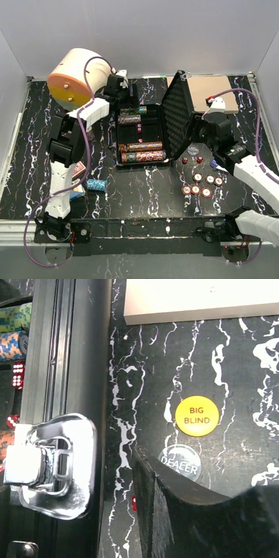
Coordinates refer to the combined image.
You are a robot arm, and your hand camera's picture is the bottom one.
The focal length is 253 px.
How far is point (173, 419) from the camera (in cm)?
30.7
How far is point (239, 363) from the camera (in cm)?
29.7
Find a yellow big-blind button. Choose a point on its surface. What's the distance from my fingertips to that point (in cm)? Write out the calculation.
Where the fingertips would meet: pixel (90, 450), depth ≈ 14.9 cm
Yellow big-blind button: pixel (196, 417), depth ≈ 29.6 cm
Forward = object depth − fingertip depth = 29.6 − 14.9 = 14.7 cm
Right of the fingertips ≈ 11.7 cm
Down from the fingertips ≈ -2.2 cm
Total distance = √(forward² + right² + down²) = √(14.7² + 11.7² + (-2.2)²) = 18.9 cm
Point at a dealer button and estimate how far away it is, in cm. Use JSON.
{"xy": [181, 461], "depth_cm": 29.2}
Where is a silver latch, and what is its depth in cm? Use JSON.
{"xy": [54, 465], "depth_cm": 9.2}
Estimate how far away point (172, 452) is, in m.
0.298
